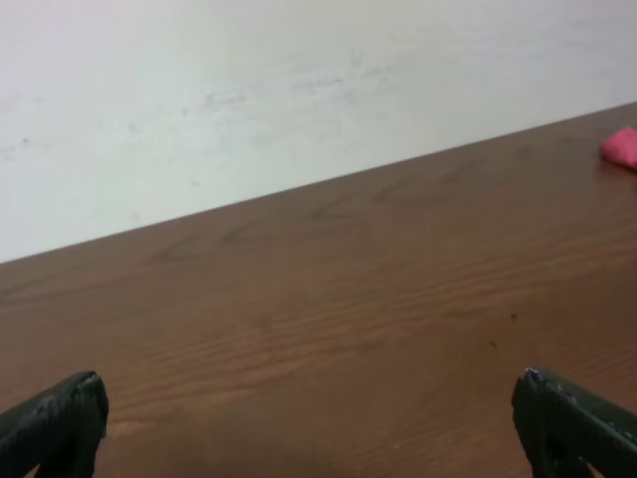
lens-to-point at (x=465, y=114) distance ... 26.8 inches
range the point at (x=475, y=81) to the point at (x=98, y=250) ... 23.4 inches
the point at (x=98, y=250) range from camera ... 21.7 inches
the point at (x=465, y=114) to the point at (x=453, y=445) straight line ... 21.5 inches
